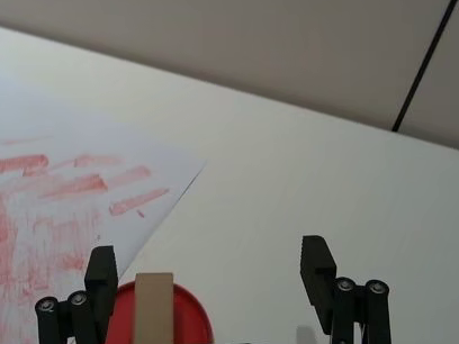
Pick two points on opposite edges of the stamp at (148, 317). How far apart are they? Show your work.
Actual size: about 1.9 cm
Endpoints: (134, 317), (172, 317)
Apparent size = 172 - 134 = 38 px
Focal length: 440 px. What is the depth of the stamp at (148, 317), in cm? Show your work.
Distance = focal length * actual size / apparent size = 440 * 1.9 / 38 = 22.0 cm
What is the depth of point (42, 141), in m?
0.341
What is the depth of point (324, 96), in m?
0.363
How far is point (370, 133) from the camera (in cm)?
34.5
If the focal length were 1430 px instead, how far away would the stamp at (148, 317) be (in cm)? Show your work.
Distance = focal length * actual size / apparent size = 1430 * 1.9 / 38 = 71.5 cm
